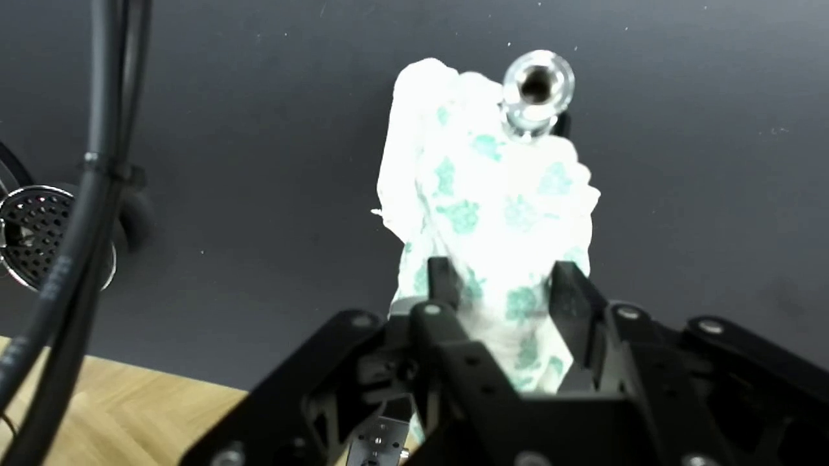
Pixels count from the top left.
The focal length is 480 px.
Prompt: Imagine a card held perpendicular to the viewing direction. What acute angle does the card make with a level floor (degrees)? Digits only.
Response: 20

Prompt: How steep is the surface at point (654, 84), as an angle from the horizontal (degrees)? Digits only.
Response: 0

